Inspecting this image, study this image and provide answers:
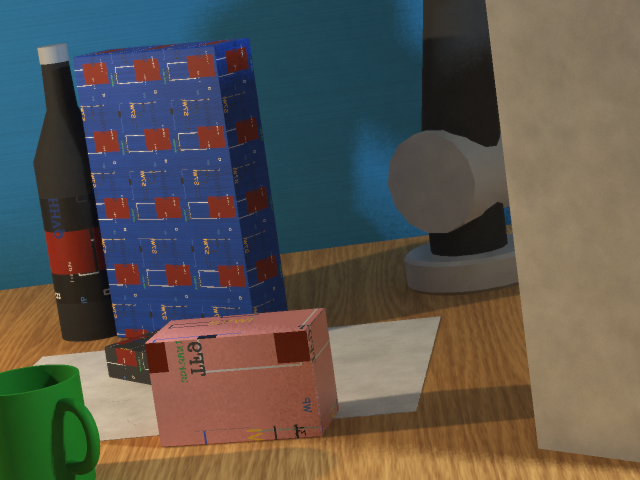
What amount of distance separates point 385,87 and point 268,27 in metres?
0.155

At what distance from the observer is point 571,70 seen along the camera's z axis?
48.45 inches

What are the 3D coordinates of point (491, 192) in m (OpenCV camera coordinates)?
(0.173, -0.048, 1.845)

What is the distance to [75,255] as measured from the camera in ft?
6.085

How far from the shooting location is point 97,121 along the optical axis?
181.3cm

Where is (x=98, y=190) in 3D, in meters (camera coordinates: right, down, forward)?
(-0.222, -0.050, 1.834)

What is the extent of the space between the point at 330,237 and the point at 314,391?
79.1 centimetres

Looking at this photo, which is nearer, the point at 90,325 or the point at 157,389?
the point at 157,389

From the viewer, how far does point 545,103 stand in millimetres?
1252

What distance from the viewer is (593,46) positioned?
121.4 centimetres

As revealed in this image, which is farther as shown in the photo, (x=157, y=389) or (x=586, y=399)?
(x=157, y=389)

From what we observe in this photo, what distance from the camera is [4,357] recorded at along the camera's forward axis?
6.070 feet

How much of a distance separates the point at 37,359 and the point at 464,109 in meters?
0.494

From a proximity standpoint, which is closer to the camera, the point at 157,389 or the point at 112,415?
the point at 157,389

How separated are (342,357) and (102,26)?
0.673 m

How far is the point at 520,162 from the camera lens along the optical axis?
50.34 inches

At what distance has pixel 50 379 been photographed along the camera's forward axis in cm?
142.6
